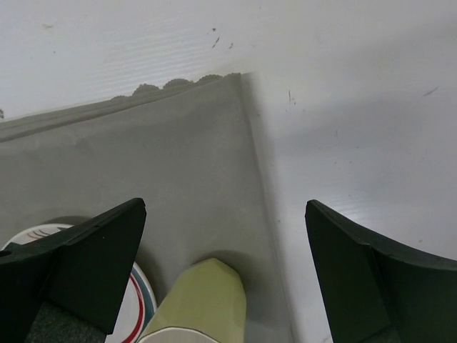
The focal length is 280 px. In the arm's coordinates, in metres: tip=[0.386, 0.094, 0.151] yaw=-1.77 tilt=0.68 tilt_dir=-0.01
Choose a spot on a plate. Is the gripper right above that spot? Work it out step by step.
Plate: pixel (138, 306)
Going straight down, the gripper lands at: (248, 165)
Error right in the image ≈ -0.125 m
Error up in the image ≈ -0.171 m
Image right, in the arm's axes = (cos(yaw), sin(yaw)) = (cos(-1.77), sin(-1.77)) = (-0.198, -0.980)
Image up, in the arm's axes = (-sin(yaw), cos(yaw)) = (0.980, -0.198)
Move = error right × image right + error up × image up = -0.125 × (-0.198, -0.980) + (-0.171) × (0.980, -0.198) = (-0.143, 0.156) m
New position = tip + move = (0.386, 0.094) + (-0.143, 0.156) = (0.243, 0.250) m
Length of the move = √((-0.143)² + 0.156²) = 0.212 m
Lined up (within 0.02 m)? 0.212 ≥ 0.02, so no
